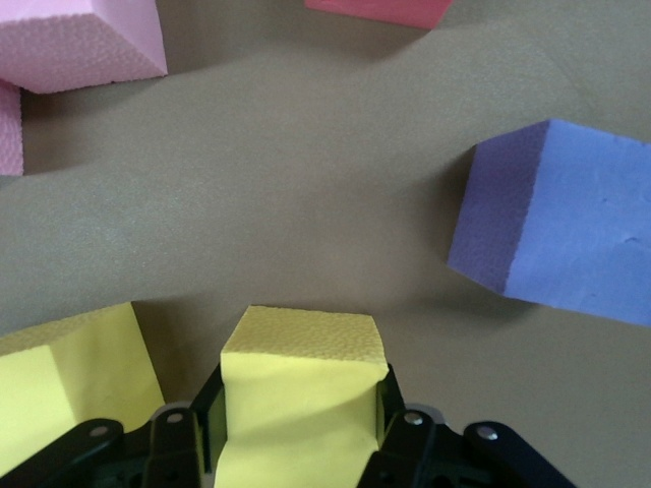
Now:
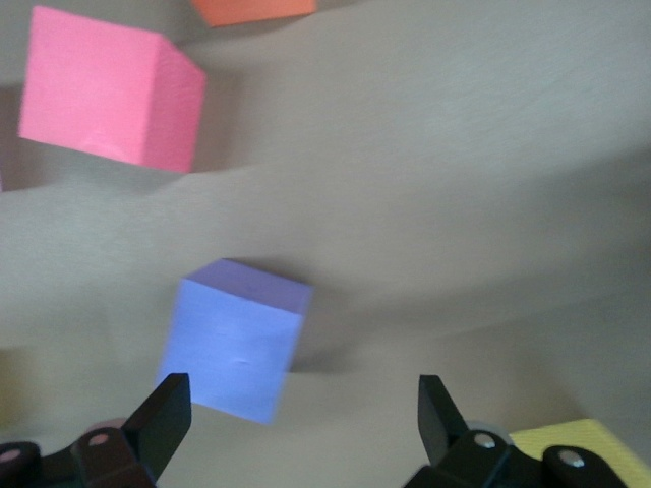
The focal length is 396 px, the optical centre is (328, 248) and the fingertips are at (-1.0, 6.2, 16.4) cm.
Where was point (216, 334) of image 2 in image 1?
[598, 200]
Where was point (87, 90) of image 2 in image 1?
out of view
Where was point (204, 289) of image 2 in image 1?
[583, 131]
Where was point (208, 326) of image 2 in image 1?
[585, 191]
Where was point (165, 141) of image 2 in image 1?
out of view
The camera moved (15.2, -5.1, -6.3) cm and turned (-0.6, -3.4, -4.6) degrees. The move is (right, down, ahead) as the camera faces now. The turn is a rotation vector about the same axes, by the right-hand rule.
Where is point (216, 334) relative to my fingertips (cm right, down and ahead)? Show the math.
In image 1: (598, 200)
Lens distortion: small
With the camera's turn undone = (598, 200) rotated by (0.6, 3.4, 4.6) degrees = (638, 217)
Disparity in x = 638 - 216 = 422 px
Pixels from centre = 638 - 328 = 310 px
Depth = (focal length × move right - pixels from centre × move ahead) / disparity = (396 × 15.2 - 310 × (-6.3)) / 422 = (6019.2 - (-1953)) / 422 = 7972.2 / 422 = 18.9 cm
Right of the camera = (x - centre x) × depth / focal length = (216 - 328) × 18.9 / 396 = -5.3 cm
Down from the camera = (y - centre y) × depth / focal length = (334 - 248) × 18.9 / 396 = 4.1 cm
From the fingertips = (right, down, depth) - fingertips = (-5.3, 4.1, 18.9) - (-1.0, 6.2, 16.4) = (-4.3, -2.1, 2.5) cm
If I closed now, would that point be between the fingertips? no
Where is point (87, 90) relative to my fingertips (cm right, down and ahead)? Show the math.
In image 1: out of view, so can't triangulate
Estimated depth ≈ 17.7 cm
Right of the camera = (x - centre x) × depth / focal length = (87 - 328) × 17.7 / 396 = -10.8 cm
Down from the camera = (y - centre y) × depth / focal length = (90 - 248) × 17.7 / 396 = -7.1 cm
From the fingertips = (right, down, depth) - fingertips = (-10.8, -7.1, 17.7) - (-1.0, 6.2, 16.4) = (-9.8, -13.3, 1.3) cm
If I closed now, would that point be between the fingertips? no
